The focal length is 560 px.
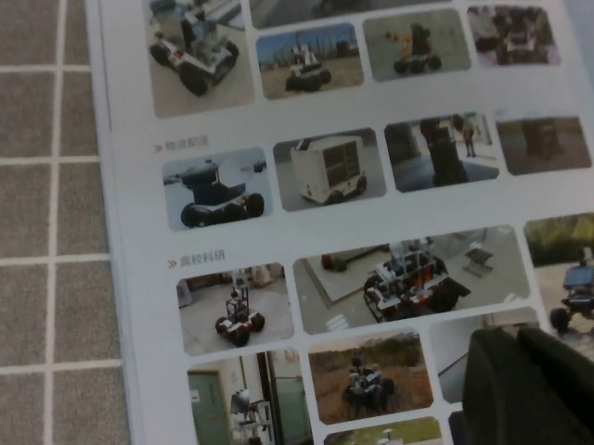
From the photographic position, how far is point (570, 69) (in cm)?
23.7

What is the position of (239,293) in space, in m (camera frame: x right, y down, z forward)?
(-0.020, 0.024, 0.209)

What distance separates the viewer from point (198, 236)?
21.4cm

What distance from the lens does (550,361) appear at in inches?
3.77

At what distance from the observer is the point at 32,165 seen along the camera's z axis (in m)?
0.220

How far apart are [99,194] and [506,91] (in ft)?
0.552

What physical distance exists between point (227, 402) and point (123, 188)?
91 millimetres

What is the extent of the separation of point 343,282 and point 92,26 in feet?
0.493

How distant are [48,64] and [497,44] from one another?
185 mm

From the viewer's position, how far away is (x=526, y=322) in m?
0.211

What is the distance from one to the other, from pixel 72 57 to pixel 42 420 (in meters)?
0.143

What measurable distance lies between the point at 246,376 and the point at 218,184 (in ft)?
0.242

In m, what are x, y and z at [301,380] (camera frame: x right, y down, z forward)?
(0.003, 0.055, 0.204)

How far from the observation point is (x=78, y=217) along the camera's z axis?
0.217 meters

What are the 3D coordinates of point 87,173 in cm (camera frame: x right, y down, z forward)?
(-8.0, -2.2, 22.0)

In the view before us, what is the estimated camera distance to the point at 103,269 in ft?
0.699

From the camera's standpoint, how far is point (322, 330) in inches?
8.18

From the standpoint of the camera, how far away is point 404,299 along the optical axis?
0.212 metres
